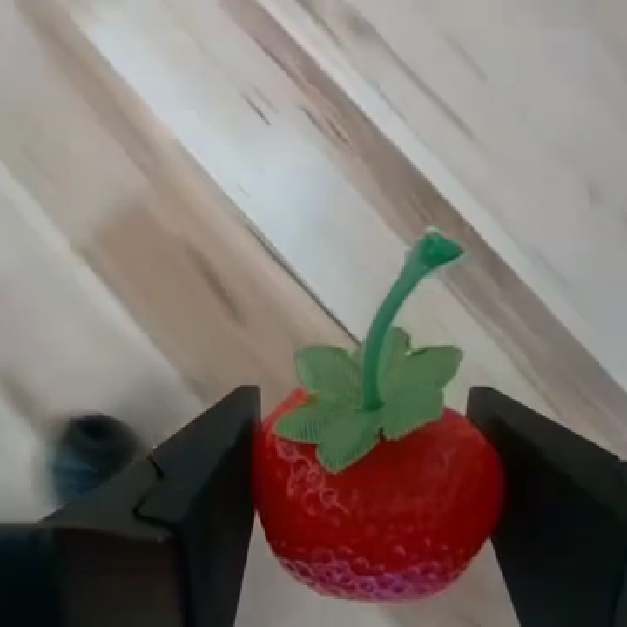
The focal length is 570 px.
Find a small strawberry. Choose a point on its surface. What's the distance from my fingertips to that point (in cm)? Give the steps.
Where the fingertips would meet: at (377, 418), depth: about 11.0 cm
Small strawberry: at (377, 478), depth: about 7.9 cm
Forward = object depth - fingertip depth = 7.9 - 11.0 = -3.1 cm
Right of the fingertips: about -0.3 cm
Down from the fingertips: about 0.3 cm
Straight-line distance = sqrt(forward^2 + right^2 + down^2) = sqrt((-3.1)^2 + (-0.3)^2 + 0.3^2) = 3.1 cm
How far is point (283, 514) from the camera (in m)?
0.08
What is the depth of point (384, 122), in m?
0.16
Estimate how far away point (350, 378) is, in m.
0.09
